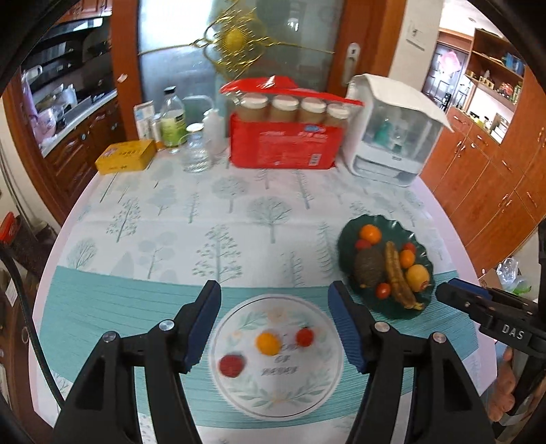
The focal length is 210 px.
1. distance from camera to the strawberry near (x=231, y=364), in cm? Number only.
23.4
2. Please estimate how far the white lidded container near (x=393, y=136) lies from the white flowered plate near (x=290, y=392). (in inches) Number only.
24.5
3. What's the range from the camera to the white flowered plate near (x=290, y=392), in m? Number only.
0.235
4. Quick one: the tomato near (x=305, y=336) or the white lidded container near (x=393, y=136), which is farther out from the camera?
white lidded container
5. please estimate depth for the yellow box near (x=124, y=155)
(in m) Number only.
0.460
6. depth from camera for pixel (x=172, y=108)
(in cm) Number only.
46.6
